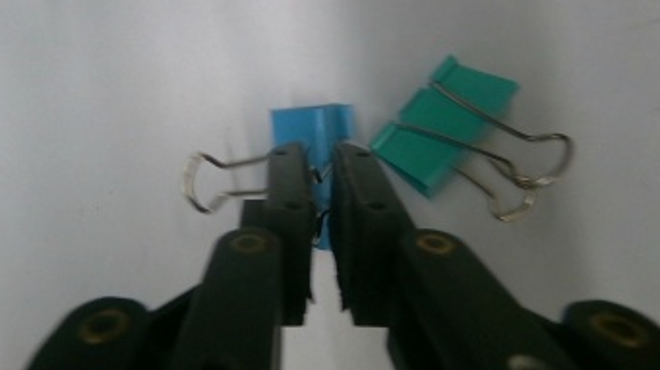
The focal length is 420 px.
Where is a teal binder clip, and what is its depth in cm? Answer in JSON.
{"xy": [424, 144], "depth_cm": 13.4}
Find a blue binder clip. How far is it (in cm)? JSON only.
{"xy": [316, 124], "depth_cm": 12.7}
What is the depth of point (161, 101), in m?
0.154
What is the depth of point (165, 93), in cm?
15.4
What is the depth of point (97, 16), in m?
0.155
